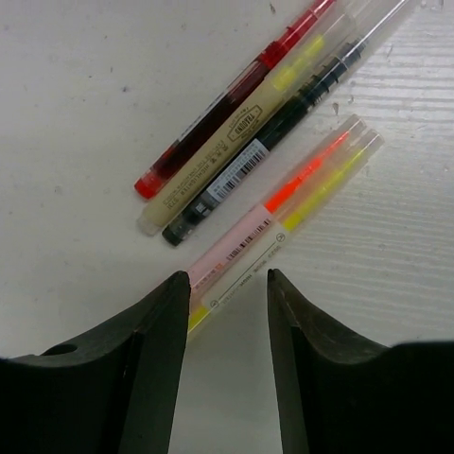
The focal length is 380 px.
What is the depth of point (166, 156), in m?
0.159
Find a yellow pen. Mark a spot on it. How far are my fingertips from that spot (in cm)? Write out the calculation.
Where the fingertips would meet: pixel (228, 278), depth ≈ 14.9 cm
Yellow pen: pixel (337, 27), depth ≈ 15.2 cm
Ahead = object depth − fingertip depth = 15.2 − 14.9 = 0.3 cm
Right of the fingertips ≈ 4.5 cm
Down from the fingertips ≈ -10.2 cm
Straight-line distance = √(ahead² + right² + down²) = √(0.3² + 4.5² + (-10.2)²) = 11.2 cm
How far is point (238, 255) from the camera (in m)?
0.164
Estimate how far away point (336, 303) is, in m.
0.161
